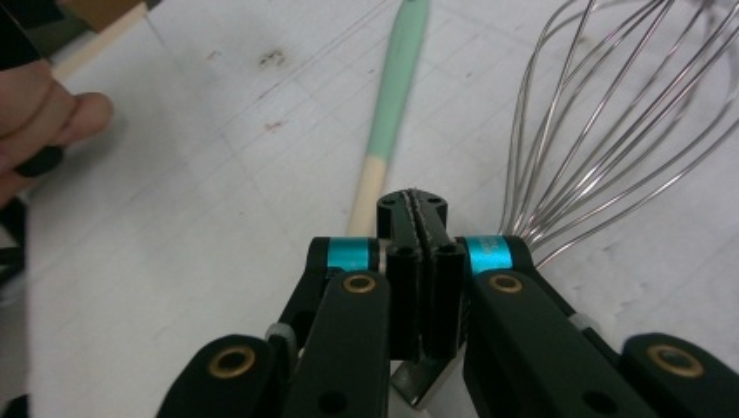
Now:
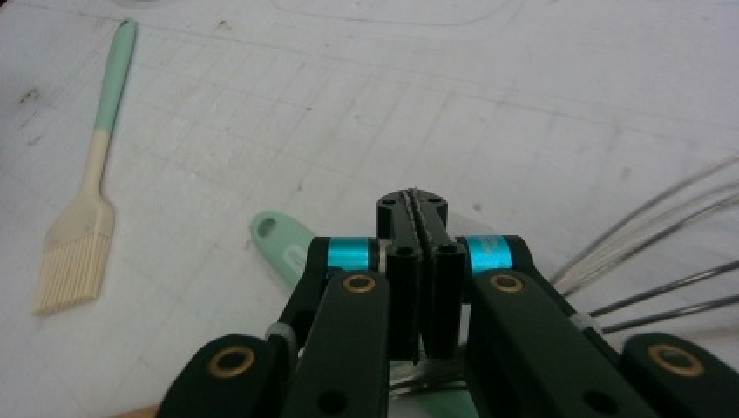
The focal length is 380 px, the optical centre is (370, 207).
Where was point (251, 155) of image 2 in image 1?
hidden
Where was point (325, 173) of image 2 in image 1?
out of view
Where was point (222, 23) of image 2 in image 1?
[582, 41]
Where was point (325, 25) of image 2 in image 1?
out of view
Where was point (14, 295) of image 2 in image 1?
hidden
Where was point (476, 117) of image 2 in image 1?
out of view
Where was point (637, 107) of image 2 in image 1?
out of view
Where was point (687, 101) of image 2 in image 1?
out of view
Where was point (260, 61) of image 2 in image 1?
[680, 141]
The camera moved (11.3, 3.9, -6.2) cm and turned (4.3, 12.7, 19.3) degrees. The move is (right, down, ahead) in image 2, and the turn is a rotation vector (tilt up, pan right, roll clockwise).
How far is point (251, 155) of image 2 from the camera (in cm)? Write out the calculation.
Same point in image 1: hidden, so can't triangulate
Depth by eye ≈ 16.5 cm
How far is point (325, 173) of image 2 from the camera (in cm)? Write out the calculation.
Same point in image 1: out of view, so can't triangulate
Depth by eye ≈ 14.8 cm
